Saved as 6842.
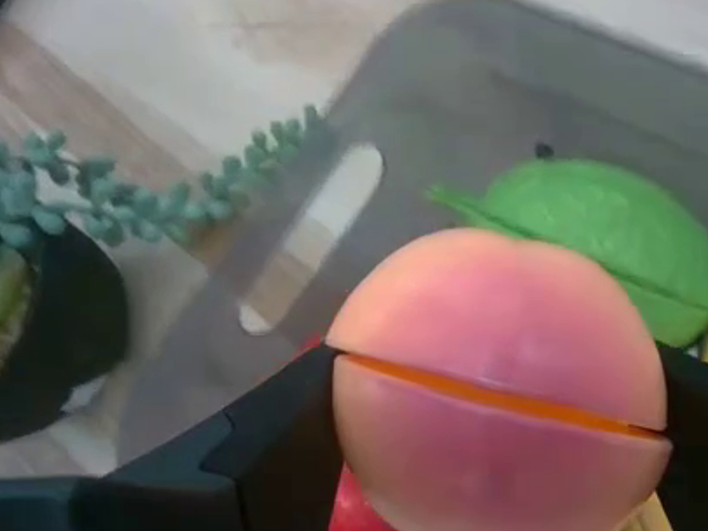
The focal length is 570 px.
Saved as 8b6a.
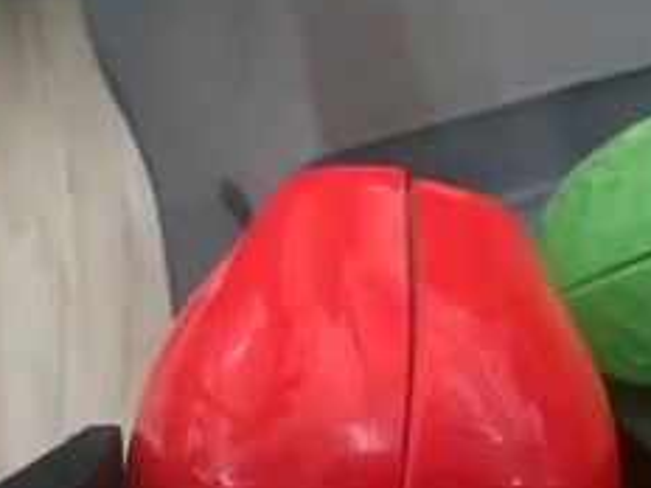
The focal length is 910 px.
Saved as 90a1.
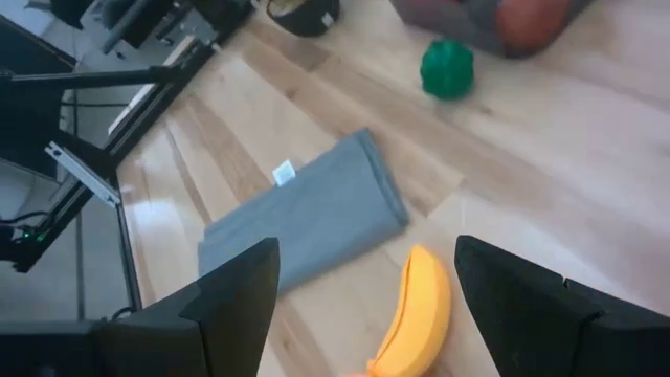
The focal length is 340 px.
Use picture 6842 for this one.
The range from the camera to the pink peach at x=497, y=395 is 7.6 cm.
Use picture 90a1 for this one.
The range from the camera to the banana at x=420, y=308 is 22.0 cm.
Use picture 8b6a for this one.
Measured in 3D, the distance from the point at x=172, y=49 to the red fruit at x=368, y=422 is 10.1 cm.
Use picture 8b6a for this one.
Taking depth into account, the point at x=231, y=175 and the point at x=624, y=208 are 7.6 cm apart.
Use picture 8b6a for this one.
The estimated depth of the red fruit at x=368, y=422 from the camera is 8.6 cm.
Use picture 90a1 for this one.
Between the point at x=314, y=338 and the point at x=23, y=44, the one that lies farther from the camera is the point at x=23, y=44.
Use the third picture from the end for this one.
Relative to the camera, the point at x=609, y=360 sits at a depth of 7.6 cm.
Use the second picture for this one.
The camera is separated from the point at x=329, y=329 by 9.2 cm.
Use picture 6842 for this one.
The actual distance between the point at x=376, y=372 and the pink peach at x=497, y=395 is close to 1.8 cm.
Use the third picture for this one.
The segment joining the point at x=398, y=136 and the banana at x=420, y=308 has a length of 16.7 cm.
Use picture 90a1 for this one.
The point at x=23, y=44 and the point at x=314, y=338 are 609.9 cm apart.
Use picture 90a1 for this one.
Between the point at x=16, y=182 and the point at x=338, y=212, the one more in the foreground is the point at x=338, y=212.
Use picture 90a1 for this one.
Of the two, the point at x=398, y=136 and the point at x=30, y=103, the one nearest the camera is the point at x=398, y=136.
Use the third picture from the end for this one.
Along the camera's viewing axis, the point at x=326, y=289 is 21.9 cm out.
